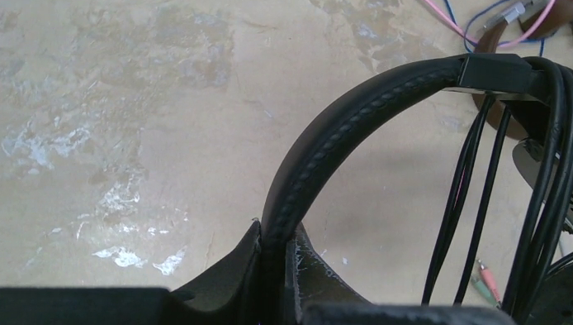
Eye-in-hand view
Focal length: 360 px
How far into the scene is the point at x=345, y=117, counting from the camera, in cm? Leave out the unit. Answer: 11
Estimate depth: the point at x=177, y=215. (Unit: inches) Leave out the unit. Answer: 12
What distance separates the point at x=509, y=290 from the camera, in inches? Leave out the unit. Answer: 5
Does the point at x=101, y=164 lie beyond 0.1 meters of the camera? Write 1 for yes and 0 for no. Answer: 1
